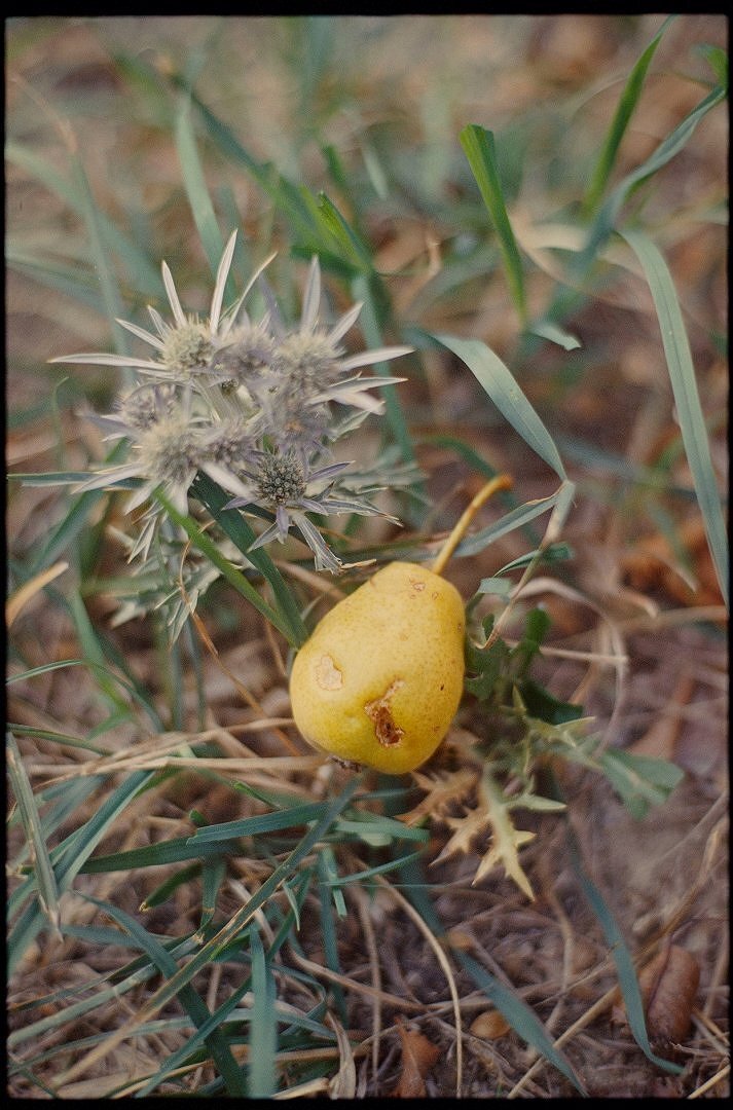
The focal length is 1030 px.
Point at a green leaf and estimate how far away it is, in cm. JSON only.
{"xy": [183, 995], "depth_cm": 26.0}
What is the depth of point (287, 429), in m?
0.235
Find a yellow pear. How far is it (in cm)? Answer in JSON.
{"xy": [383, 670], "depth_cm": 24.3}
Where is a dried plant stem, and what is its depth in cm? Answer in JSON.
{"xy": [443, 966], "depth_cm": 28.7}
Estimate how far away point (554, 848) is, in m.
0.309
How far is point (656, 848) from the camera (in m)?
0.315
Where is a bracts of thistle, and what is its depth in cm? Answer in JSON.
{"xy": [246, 415], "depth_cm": 24.9}
